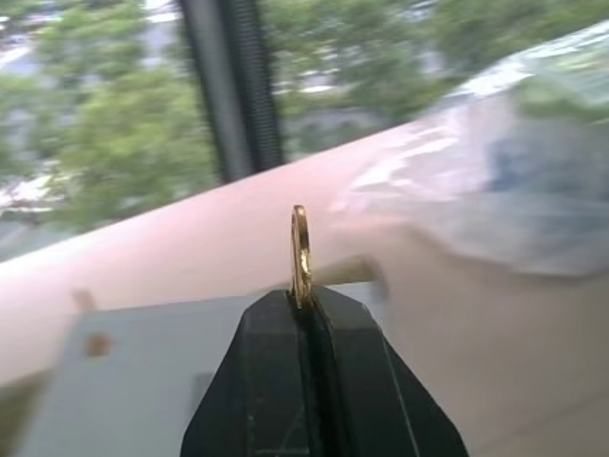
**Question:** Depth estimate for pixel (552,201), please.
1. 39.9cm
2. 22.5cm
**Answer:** 1

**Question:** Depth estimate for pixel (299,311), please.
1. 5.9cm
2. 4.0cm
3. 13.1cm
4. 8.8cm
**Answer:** 4

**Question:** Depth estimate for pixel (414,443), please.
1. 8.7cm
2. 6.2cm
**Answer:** 2

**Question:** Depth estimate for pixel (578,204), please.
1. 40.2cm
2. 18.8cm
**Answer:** 1

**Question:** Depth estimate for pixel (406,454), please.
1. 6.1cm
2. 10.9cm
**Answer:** 1

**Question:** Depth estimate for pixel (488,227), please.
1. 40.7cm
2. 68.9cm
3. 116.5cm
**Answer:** 1

